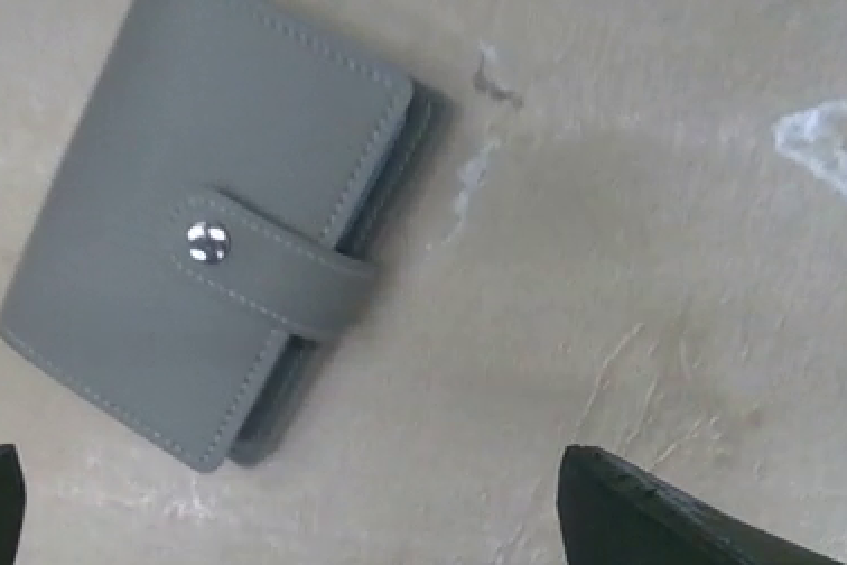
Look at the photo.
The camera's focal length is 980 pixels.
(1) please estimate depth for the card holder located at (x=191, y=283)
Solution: ~23.0 centimetres
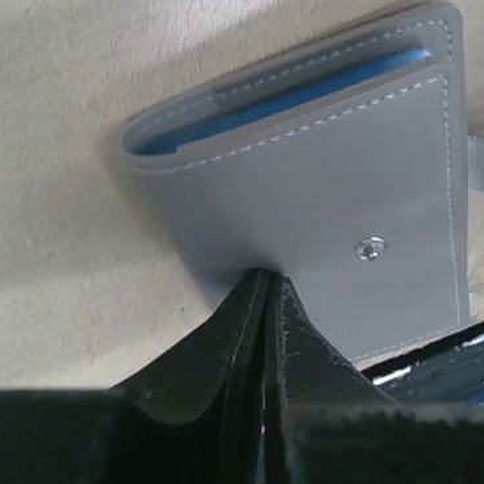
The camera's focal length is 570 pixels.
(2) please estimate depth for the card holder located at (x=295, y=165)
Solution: ~12.5 centimetres
